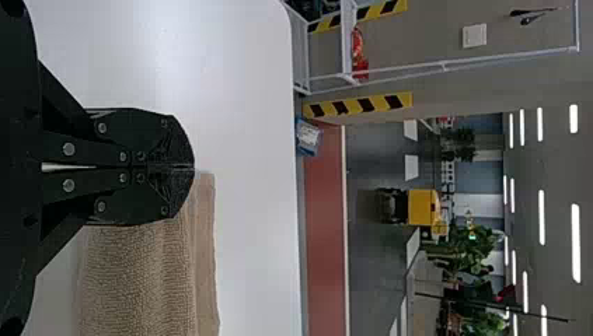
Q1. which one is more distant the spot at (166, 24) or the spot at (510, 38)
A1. The spot at (510, 38) sits farther back.

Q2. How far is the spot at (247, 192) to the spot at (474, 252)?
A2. Estimated: 8.90 m.

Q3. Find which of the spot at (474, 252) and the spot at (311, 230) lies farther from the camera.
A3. The spot at (474, 252), I'd say.

